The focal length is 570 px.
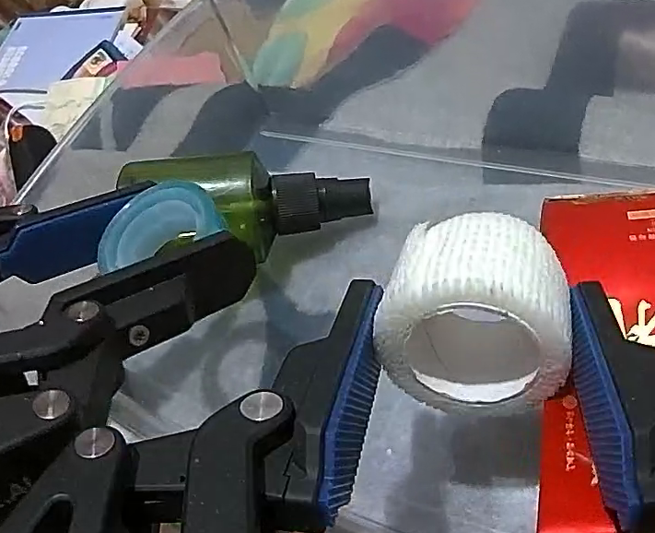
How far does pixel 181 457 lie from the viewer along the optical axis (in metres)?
0.084

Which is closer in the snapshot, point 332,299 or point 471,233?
point 471,233

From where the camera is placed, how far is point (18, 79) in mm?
800

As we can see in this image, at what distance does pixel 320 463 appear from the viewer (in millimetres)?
78

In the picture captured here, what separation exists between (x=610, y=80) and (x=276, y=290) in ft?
0.466

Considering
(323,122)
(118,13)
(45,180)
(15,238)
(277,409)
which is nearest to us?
(277,409)

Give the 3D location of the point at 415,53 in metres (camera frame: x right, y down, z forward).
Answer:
(0.031, -0.078, 0.196)

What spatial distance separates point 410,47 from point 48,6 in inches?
46.16

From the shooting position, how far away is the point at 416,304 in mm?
103

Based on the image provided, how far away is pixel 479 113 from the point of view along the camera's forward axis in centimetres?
20.5

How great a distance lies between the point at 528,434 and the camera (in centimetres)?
14.9

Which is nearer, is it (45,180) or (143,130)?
(45,180)

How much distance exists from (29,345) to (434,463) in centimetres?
11.1

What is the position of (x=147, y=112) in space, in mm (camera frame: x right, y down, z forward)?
(-76, -59, 222)

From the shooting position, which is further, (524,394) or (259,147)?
(259,147)

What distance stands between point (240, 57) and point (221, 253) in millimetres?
143

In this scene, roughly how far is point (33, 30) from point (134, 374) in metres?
0.875

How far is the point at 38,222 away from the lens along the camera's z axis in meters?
0.150

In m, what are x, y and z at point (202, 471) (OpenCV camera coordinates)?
(-0.018, 0.028, 0.074)

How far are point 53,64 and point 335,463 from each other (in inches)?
35.75

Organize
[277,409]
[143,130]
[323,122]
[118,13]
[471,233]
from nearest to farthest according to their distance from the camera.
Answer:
[277,409], [471,233], [143,130], [323,122], [118,13]

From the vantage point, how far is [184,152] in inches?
9.55

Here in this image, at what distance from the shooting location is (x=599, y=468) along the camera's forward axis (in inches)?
3.10
